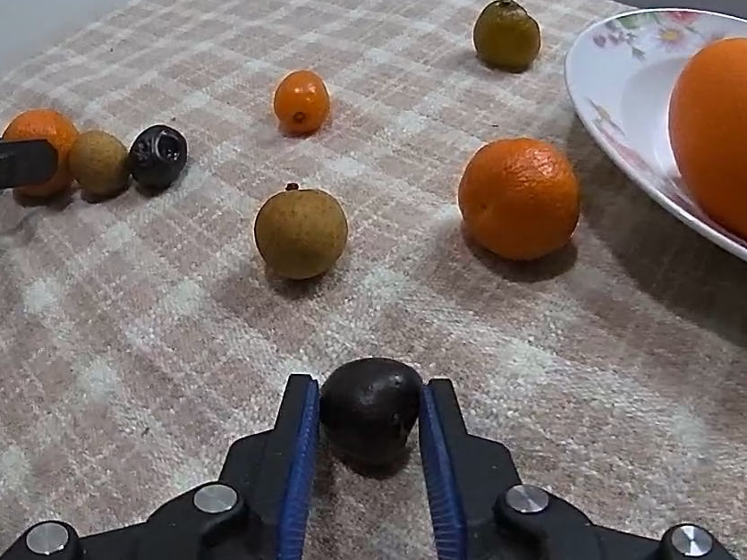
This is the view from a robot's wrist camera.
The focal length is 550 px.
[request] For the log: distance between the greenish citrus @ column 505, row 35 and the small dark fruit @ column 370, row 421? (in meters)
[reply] The distance is about 0.194 meters.
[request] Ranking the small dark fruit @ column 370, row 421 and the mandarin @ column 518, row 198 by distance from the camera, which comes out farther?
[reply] The mandarin.
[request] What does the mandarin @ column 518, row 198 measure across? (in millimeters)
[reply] Around 37 millimeters across.
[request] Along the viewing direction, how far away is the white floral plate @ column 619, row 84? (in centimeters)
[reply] Close to 19.6 centimeters.
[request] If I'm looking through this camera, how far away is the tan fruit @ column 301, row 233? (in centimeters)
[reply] The camera is 15.3 centimeters from the tan fruit @ column 301, row 233.
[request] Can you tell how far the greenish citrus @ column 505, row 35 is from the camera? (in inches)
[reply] Somewhere near 9.3 inches.
